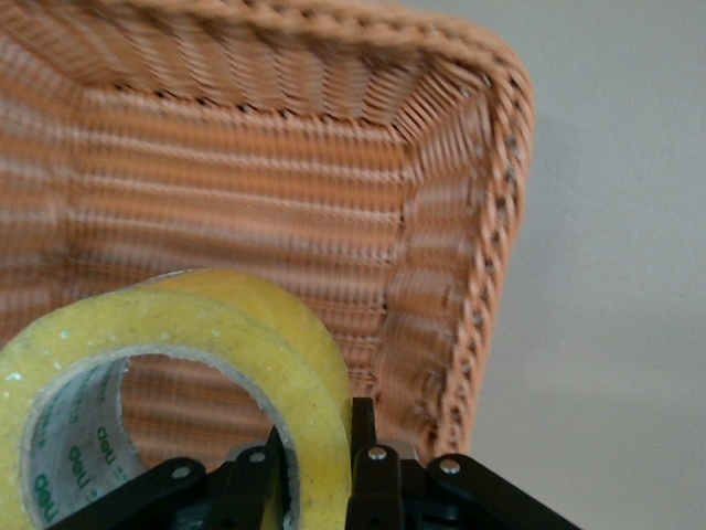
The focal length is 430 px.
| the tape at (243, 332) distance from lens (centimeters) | 10.9 |
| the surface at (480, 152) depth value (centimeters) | 17.0 |
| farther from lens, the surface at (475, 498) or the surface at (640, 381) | surface at (640, 381) |
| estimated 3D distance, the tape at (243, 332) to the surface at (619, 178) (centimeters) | 21.9 |
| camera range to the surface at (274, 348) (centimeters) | 11.1 |
